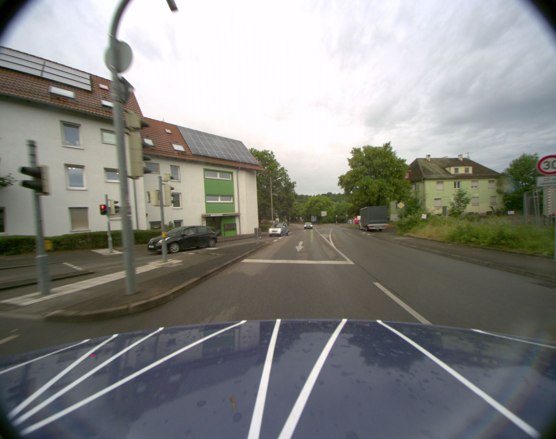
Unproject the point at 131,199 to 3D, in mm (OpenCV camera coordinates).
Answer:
(-11083, -1652, 14646)

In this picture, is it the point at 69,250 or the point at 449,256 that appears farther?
the point at 69,250

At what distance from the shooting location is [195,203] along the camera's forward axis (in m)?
20.8

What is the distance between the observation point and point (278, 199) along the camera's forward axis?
44.1 metres

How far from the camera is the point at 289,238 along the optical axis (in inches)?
705

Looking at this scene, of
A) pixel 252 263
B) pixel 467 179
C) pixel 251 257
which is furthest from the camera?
pixel 467 179

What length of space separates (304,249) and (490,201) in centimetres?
4318

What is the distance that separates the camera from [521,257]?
6.96 meters

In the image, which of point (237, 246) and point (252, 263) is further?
point (237, 246)

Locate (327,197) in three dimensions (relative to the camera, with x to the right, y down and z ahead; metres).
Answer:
(18.94, -9.57, 76.38)

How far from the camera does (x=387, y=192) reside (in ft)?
93.1

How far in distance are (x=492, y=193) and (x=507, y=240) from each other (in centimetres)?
3974

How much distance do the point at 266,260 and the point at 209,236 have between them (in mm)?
5678

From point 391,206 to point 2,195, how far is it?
49.1 meters

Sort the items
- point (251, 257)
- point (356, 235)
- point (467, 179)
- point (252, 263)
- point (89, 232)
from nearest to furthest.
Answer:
point (252, 263) < point (251, 257) < point (89, 232) < point (356, 235) < point (467, 179)

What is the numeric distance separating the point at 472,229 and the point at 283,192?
3285 centimetres

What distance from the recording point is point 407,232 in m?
16.6

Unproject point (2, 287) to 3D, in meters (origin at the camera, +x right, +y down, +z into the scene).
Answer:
(-8.00, 1.89, 5.64)

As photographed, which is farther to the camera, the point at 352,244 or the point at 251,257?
the point at 352,244

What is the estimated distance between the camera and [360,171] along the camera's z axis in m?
30.5

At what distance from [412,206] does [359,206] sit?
1960cm

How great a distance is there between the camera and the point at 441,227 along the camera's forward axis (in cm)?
1358

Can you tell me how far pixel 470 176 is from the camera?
33284 millimetres
